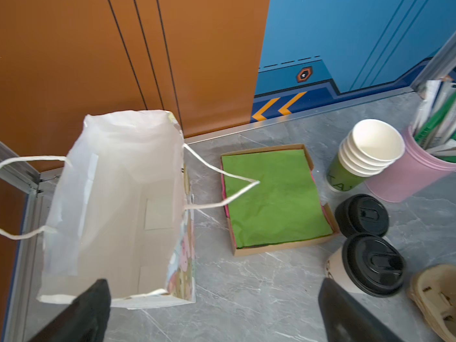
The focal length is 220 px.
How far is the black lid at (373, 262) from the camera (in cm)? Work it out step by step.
Actual size ≈ 8.2 cm
Edges: (356, 284), (389, 244)
Size in pixels = sqrt((389 - 356)^2 + (284 - 244)^2) = 52 px
Depth = focal length * actual size / size in pixels = 220 * 8.2 / 52 = 34.7 cm
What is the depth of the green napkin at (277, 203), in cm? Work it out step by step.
Actual size ≈ 19.5 cm
Edges: (271, 151), (283, 242)
Size in pixels = sqrt((283 - 271)^2 + (242 - 151)^2) = 92 px
Depth = focal length * actual size / size in pixels = 220 * 19.5 / 92 = 46.6 cm
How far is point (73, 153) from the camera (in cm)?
25.9
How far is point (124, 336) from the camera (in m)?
0.387
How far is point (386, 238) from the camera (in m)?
0.467
